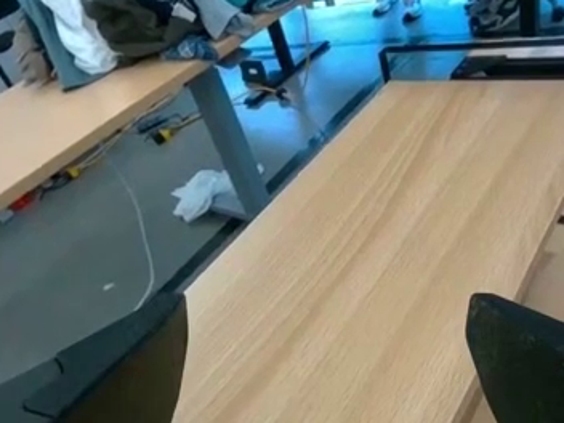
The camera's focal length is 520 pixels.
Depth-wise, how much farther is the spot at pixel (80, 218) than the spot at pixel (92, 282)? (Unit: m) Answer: 0.53 m
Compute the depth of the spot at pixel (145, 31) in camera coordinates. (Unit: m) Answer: 1.25 m
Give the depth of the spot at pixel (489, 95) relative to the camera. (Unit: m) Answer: 0.44 m
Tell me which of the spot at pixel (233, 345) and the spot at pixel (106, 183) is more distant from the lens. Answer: the spot at pixel (106, 183)
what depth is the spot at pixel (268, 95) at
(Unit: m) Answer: 3.21 m
